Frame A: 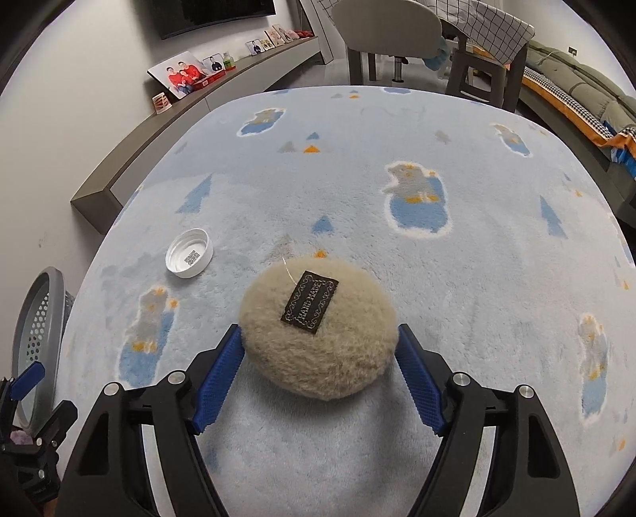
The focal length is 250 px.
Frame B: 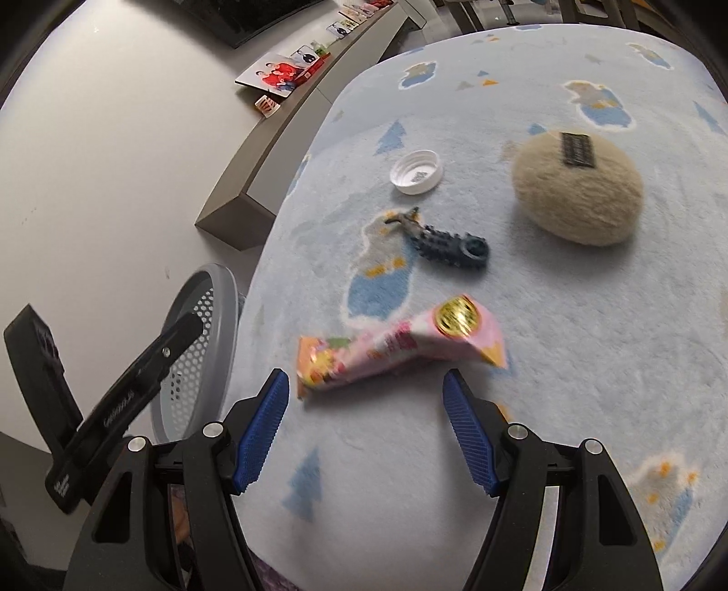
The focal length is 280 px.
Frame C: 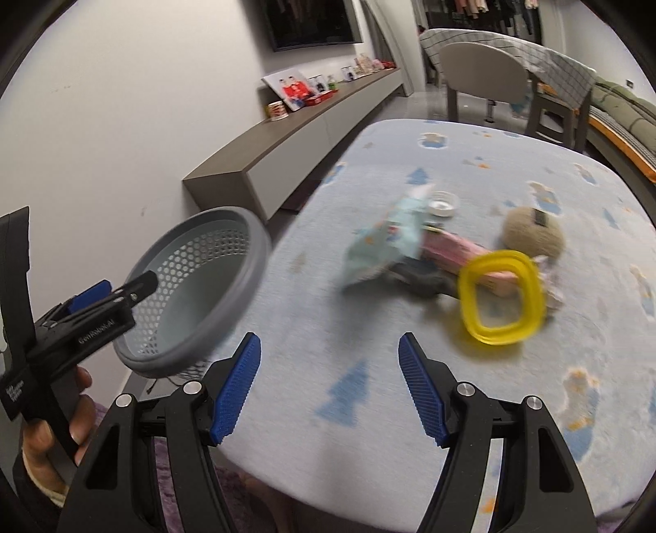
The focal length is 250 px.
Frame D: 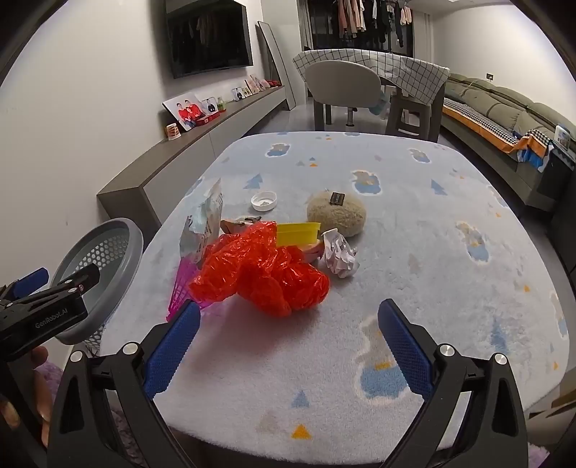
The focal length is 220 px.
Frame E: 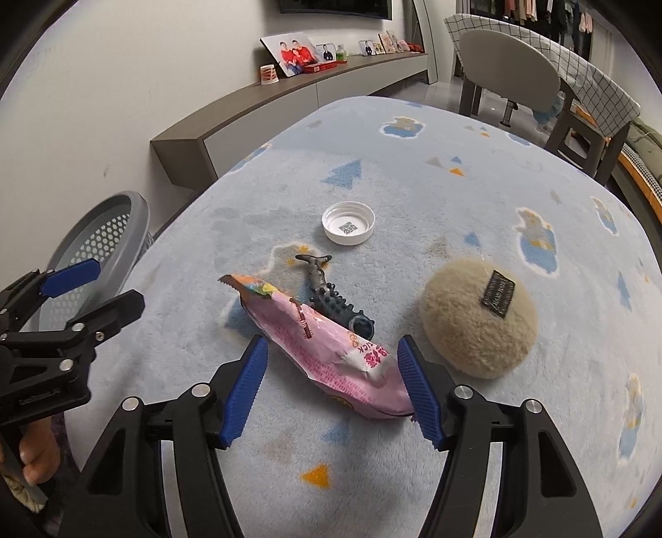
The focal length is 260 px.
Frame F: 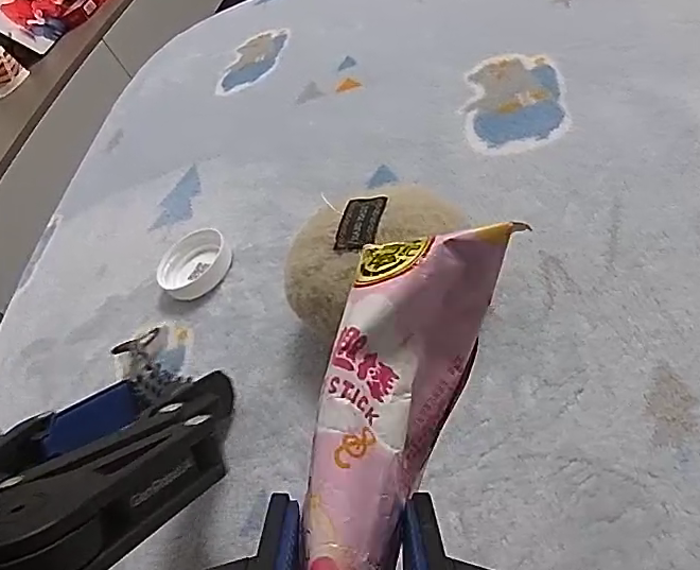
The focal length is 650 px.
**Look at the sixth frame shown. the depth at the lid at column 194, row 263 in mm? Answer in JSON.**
{"result_mm": 334}

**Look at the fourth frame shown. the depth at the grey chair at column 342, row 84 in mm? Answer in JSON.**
{"result_mm": 757}

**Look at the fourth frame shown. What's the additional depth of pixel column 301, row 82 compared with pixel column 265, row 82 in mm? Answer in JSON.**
{"result_mm": 635}

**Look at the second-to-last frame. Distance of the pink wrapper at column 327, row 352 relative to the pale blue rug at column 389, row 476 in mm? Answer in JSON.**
{"result_mm": 77}

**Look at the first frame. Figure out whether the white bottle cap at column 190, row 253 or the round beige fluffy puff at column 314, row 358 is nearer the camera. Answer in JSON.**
{"result": "round beige fluffy puff"}

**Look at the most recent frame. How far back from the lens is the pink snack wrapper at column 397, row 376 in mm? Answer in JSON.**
{"result_mm": 120}

